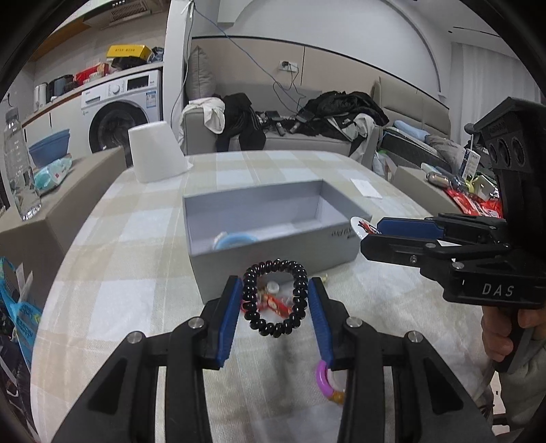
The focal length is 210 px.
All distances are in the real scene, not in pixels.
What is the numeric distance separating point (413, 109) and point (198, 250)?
2822 millimetres

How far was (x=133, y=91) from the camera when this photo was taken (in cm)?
84.3

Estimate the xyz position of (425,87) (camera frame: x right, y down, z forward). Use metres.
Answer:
(2.043, -1.946, 1.738)

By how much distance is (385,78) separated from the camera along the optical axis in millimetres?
1627

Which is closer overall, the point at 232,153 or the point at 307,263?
the point at 307,263

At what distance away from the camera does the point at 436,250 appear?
9.0cm

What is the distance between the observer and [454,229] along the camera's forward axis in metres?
0.121

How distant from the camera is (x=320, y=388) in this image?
0.122 m

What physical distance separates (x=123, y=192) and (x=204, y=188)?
0.180 m

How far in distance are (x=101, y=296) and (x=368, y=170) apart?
0.646 m

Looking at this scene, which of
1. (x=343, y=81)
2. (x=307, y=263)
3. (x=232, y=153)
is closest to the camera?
(x=307, y=263)

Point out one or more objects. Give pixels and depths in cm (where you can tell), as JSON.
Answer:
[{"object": "checked tablecloth", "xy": [119, 300], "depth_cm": 16.4}, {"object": "grey box", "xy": [273, 238], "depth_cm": 16.5}, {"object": "purple ring", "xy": [324, 378]}, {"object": "black bead bracelet", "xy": [274, 297]}, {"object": "white paper roll", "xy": [154, 153], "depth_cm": 35.7}]

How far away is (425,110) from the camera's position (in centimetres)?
184.3

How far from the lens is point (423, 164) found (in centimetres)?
51.2

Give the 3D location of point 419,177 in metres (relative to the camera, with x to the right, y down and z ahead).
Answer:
(0.369, -0.139, 0.424)

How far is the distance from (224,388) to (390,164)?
6.383 feet

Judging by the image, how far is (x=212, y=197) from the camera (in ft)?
0.737

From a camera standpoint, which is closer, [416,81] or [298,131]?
[298,131]
